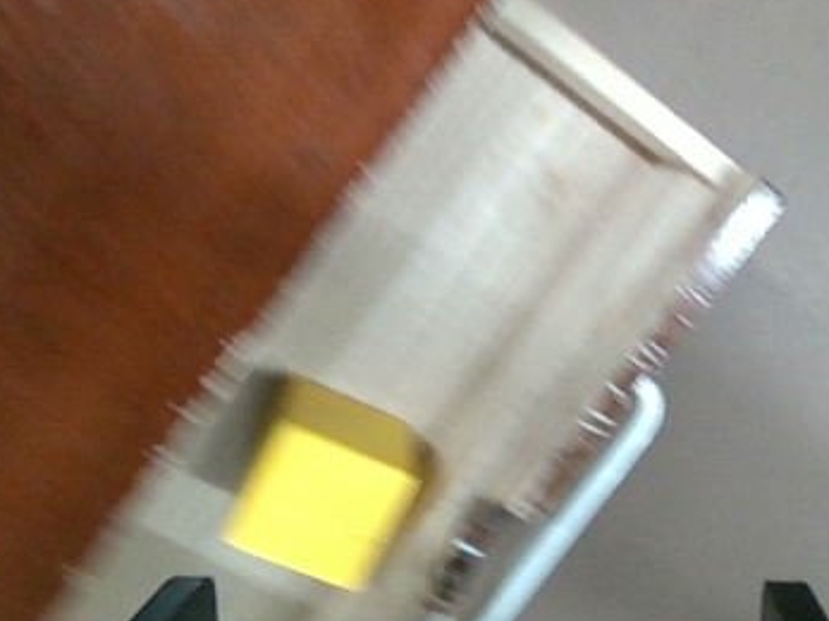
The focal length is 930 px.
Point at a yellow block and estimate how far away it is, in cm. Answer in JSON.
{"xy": [335, 478], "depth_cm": 32.6}
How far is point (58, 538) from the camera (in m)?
0.27
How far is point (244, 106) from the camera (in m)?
0.25
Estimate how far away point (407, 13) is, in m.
0.25
